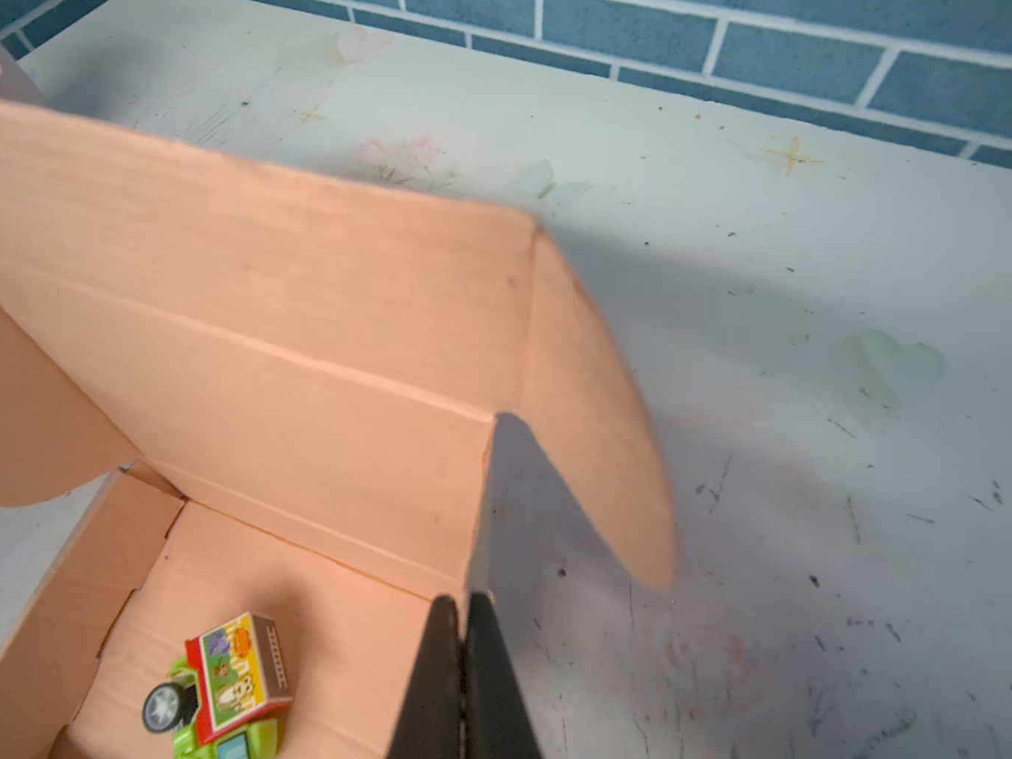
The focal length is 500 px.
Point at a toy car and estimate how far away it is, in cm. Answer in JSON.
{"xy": [222, 698], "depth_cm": 16.4}
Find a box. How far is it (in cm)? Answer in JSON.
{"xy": [262, 340], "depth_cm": 10.0}
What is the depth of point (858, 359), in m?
0.241
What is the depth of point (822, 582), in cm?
19.5
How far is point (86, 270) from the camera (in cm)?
10.5
